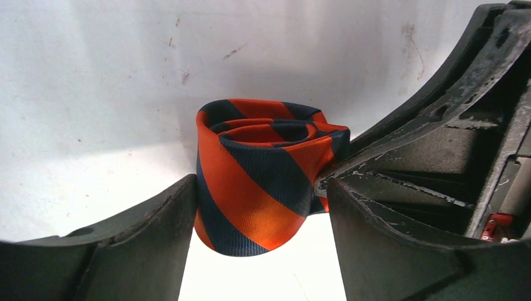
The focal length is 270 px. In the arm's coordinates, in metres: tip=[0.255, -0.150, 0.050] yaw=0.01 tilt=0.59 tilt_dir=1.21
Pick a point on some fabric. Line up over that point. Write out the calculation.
Fabric: at (270, 191)
Going straight down, the gripper lands at: (262, 183)
Gap right in the image ≈ -0.003 m
Gap up in the image ≈ 0.007 m (as if seen from straight overhead; perspective puts the point's pixel below the landing spot)
Image right, in the arm's axes = (cos(yaw), sin(yaw)) = (cos(0.01), sin(0.01)) = (1.000, 0.010)
Image up, in the arm's axes = (-sin(yaw), cos(yaw)) = (-0.010, 1.000)
Move = gap right × image right + gap up × image up = -0.003 × (1.000, 0.010) + 0.007 × (-0.010, 1.000) = (-0.003, 0.007) m
Goal = tip + move = (0.255, -0.150) + (-0.003, 0.007) = (0.252, -0.143) m
Distance to move = √((-0.003)² + 0.007²) = 0.008 m
Lined up before moving (within 0.02 m)? 0.008 < 0.02, so yes
